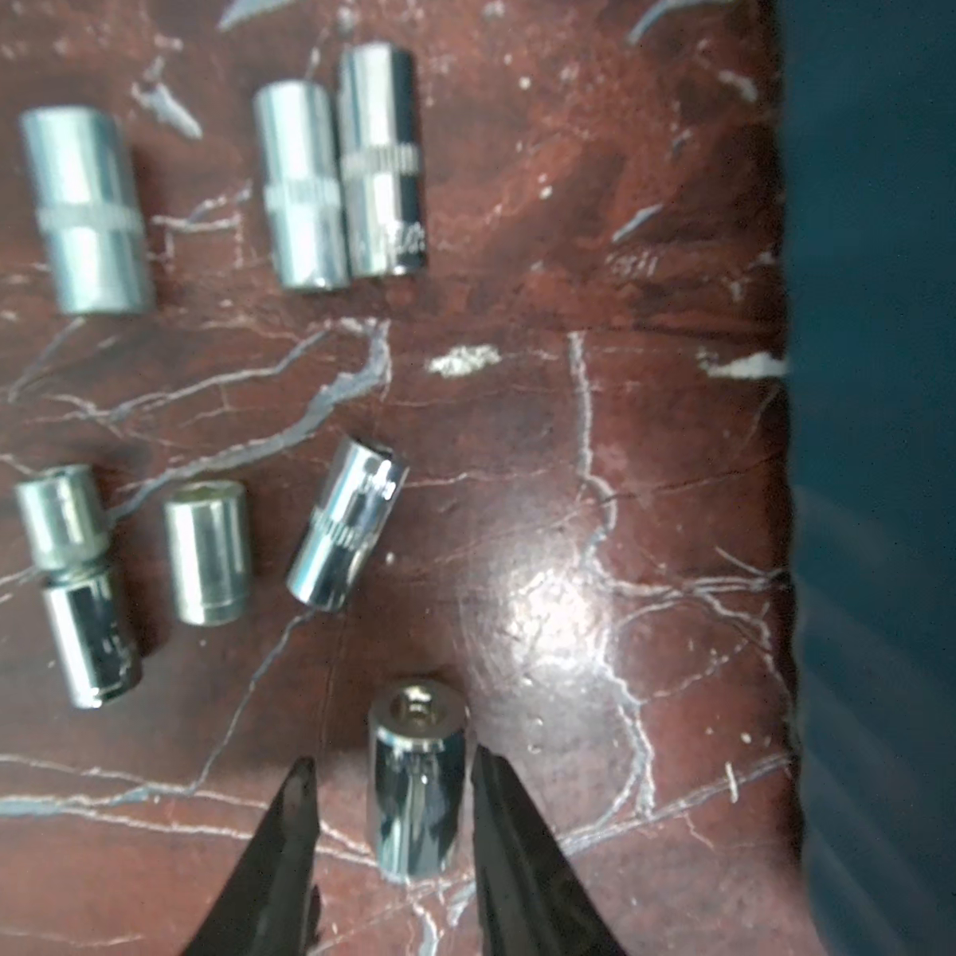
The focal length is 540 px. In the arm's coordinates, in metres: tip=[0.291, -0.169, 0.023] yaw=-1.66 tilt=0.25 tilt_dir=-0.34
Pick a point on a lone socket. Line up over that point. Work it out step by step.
Lone socket: pixel (418, 796)
Where the gripper would land: (399, 779)
Gap right in the image ≈ 0.003 m
Gap up in the image ≈ 0.003 m
Image right, in the arm's axes = (cos(yaw), sin(yaw)) = (cos(-1.66), sin(-1.66)) = (-0.089, -0.996)
Image up, in the arm's axes = (-sin(yaw), cos(yaw)) = (0.996, -0.089)
Move = gap right · image right + gap up · image up = 0.003 · (-0.089, -0.996) + 0.003 · (0.996, -0.089) = (0.003, -0.003) m
New position = tip + move = (0.291, -0.169) + (0.003, -0.003) = (0.294, -0.172) m
Length of the move = √(0.003² + (-0.003)²) = 0.004 m
Lined up to begin with (within 0.02 m)? 0.004 < 0.02, so yes
